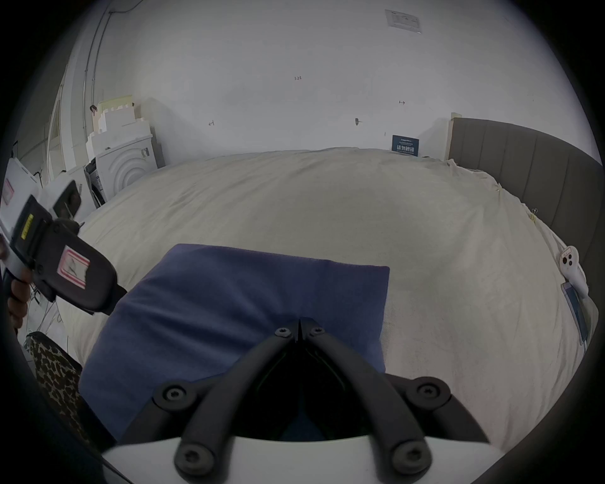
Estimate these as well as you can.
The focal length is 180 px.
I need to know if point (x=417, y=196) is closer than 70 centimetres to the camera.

Yes

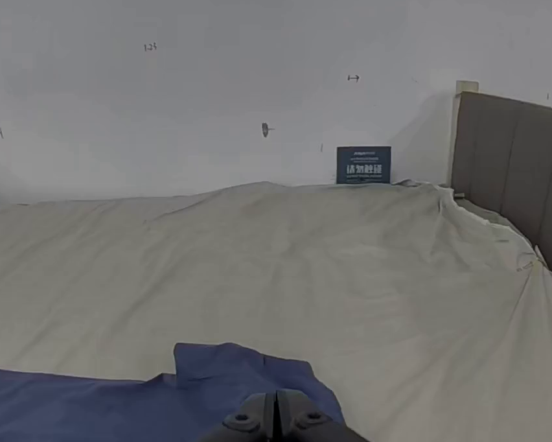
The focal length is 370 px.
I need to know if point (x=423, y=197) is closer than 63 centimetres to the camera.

No

